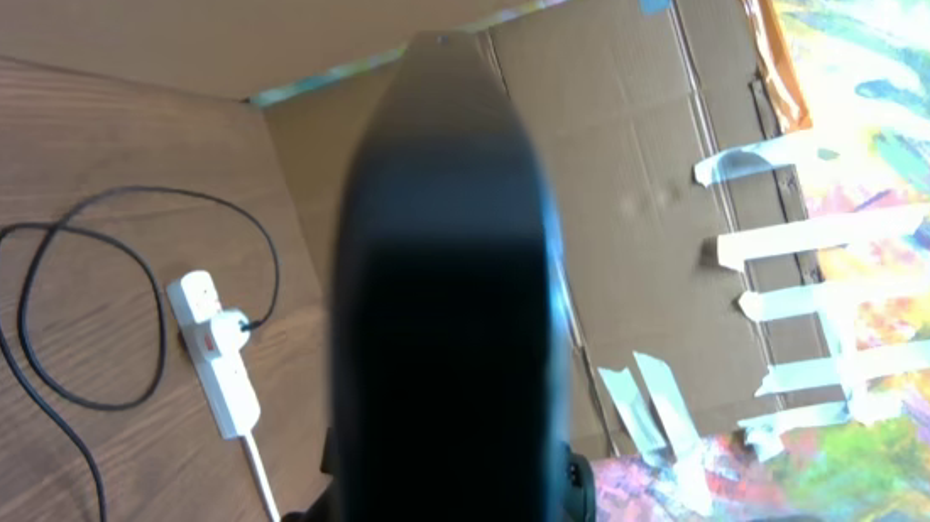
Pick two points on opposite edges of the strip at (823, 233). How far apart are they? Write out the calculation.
Physical span ≈ 33.5 cm
Opposite edges: (717, 255), (927, 213)
Span in the image = √((927 − 717)² + (255 − 213)²) = 214 px
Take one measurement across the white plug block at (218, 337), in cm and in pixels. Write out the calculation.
Physical span ≈ 20.9 cm
Opposite edges: (193, 272), (253, 426)
Span in the image = √((253 − 193)² + (426 − 272)²) = 165 px
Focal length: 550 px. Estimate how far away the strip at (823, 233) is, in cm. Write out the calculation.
Distance from the camera = focal length × physical span / span in the image = 550 × 33.5 / 214 = 86.1 cm
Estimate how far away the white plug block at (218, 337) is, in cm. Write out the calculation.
Distance from the camera = focal length × physical span / span in the image = 550 × 20.9 / 165 = 69.7 cm
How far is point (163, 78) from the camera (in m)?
0.72
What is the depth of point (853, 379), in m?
0.94
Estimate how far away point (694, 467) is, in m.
0.99
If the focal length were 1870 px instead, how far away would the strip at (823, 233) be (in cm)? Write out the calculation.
Distance from the camera = focal length × physical span / span in the image = 1870 × 33.5 / 214 = 292.7 cm
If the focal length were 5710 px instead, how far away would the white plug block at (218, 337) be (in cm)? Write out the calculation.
Distance from the camera = focal length × physical span / span in the image = 5710 × 20.9 / 165 = 723.3 cm
